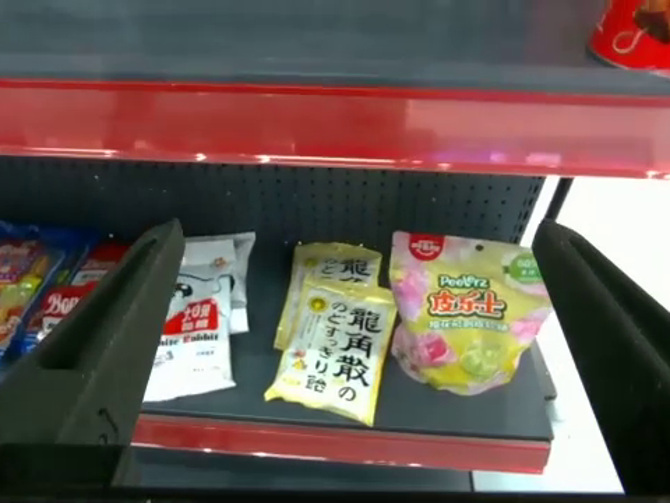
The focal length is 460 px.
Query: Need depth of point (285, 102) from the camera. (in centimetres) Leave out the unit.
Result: 23.0
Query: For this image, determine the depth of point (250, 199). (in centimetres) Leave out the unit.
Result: 68.7
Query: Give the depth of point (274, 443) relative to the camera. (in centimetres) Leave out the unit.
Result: 54.9
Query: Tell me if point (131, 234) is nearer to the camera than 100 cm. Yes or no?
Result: Yes.
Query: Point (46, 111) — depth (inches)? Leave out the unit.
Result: 9.4
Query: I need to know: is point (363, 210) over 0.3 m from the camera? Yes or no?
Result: Yes.
